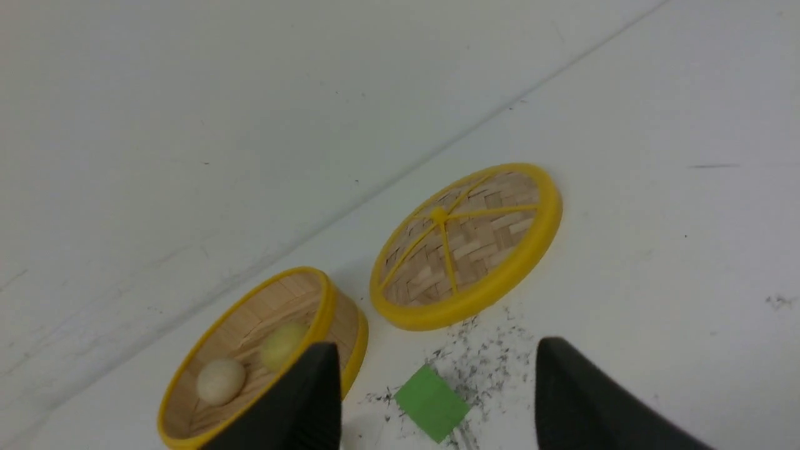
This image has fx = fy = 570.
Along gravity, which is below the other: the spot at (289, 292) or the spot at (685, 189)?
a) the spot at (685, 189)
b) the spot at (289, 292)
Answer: a) the spot at (685, 189)
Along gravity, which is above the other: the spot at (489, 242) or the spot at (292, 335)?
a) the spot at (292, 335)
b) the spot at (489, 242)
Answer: a) the spot at (292, 335)
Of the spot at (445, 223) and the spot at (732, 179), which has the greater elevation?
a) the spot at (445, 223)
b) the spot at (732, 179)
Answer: a) the spot at (445, 223)
